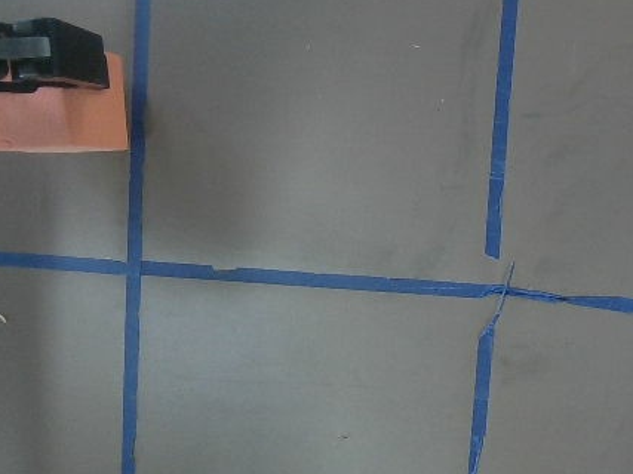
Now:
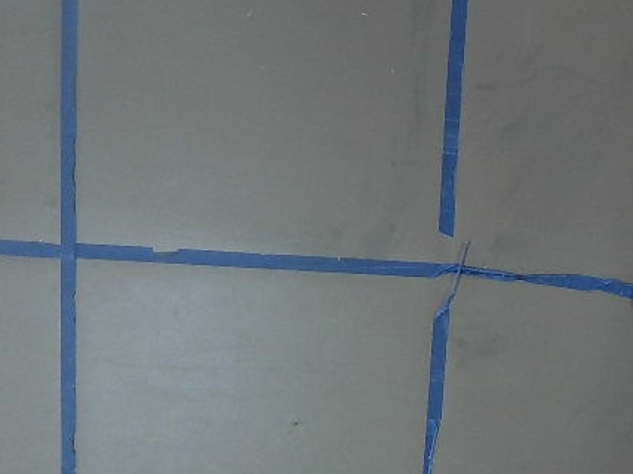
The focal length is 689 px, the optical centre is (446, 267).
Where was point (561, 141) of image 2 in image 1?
[604, 167]
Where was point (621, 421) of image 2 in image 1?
out of view
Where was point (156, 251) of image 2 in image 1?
[216, 269]
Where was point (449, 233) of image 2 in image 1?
[495, 255]
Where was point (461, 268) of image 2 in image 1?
[507, 289]
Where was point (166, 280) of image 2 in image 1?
[225, 297]
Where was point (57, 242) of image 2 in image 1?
[124, 259]
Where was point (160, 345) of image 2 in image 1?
[218, 359]
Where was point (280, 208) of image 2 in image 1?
[334, 229]
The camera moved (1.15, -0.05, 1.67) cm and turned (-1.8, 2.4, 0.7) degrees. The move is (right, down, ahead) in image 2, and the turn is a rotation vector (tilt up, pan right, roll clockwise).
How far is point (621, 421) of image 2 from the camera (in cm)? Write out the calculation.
In image 1: out of view, so can't triangulate
Estimated depth ≈ 46.5 cm
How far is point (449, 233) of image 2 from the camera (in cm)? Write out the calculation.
In image 1: (495, 255)
Lens distortion: small
Corrected for the turn = (495, 255) rotated by (1.8, -2.4, -0.7) degrees = (466, 233)
Shift in x = 466 − 449 = 17 px
Pixels from centre = 466 − 446 = 20 px
Depth = (focal length × move right − pixels from centre × move ahead) ÷ shift = (689 × 1.15 − 20 × 1.67) ÷ 17 = (792.35 − 33.4) ÷ 17 = 758.95 ÷ 17 = 44.6 cm
